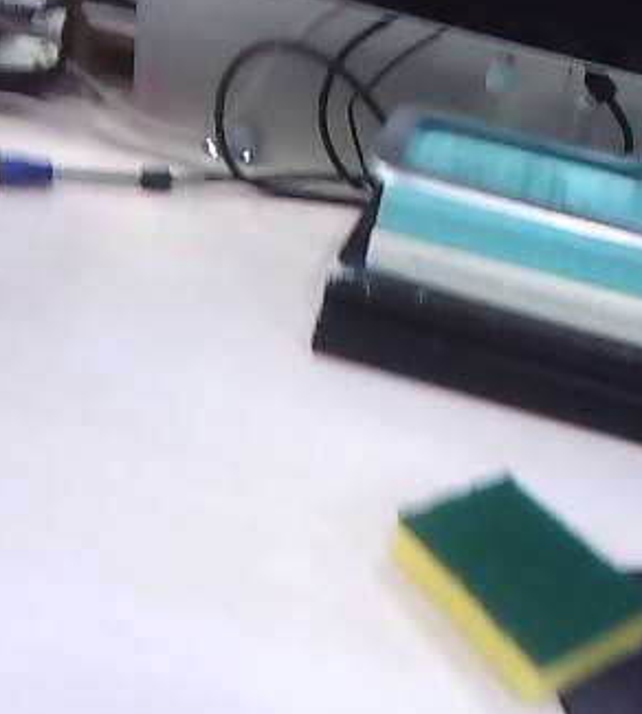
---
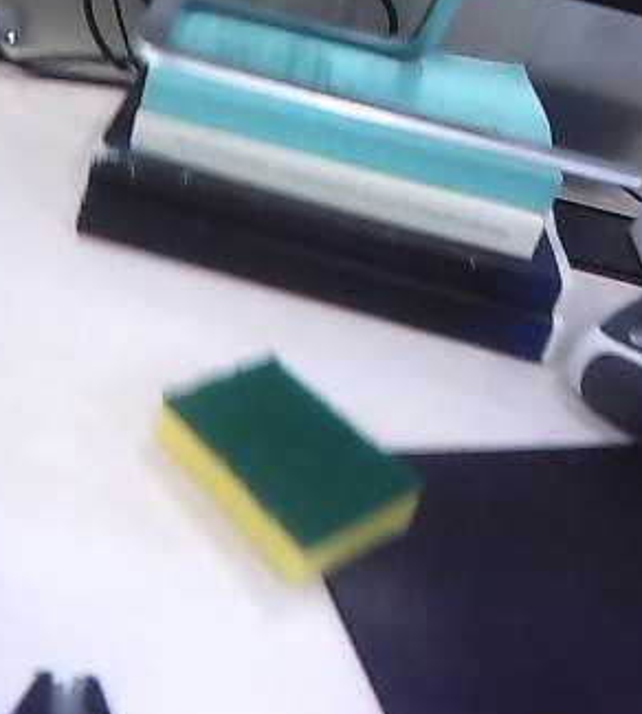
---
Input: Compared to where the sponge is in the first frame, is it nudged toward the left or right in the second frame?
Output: left
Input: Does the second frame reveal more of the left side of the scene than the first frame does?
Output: no
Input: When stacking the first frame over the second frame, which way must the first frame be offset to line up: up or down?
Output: up
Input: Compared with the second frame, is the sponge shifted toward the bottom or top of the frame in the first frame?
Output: bottom
